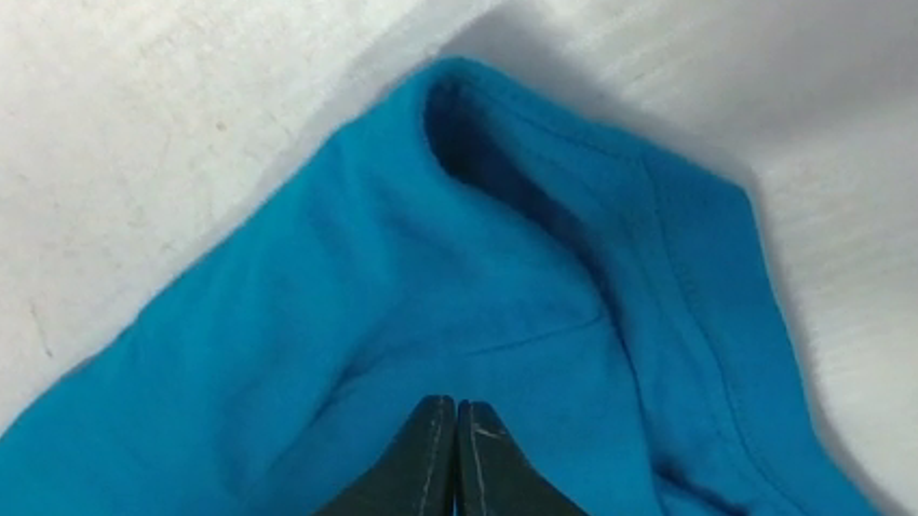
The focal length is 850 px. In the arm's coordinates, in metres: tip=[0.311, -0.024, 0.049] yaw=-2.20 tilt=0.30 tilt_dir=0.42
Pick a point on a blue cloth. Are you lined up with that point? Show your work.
Blue cloth: pixel (491, 247)
Where the gripper would land: (505, 283)
Offset right in the picture ≈ -0.003 m
Offset up in the picture ≈ 0.010 m
Picture right, in the arm's axes = (cos(yaw), sin(yaw)) = (cos(-2.20), sin(-2.20)) = (-0.589, -0.808)
Picture up, in the arm's axes = (-sin(yaw), cos(yaw)) = (0.808, -0.589)
Move = offset right × picture right + offset up × picture up = -0.003 × (-0.589, -0.808) + 0.010 × (0.808, -0.589) = (0.010, -0.003) m
Goal = tip + move = (0.311, -0.024) + (0.010, -0.003) = (0.321, -0.027) m
Distance to move = √(0.010² + (-0.003)²) = 0.010 m
Lined up (within 0.02 m)? 0.010 < 0.02, so yes
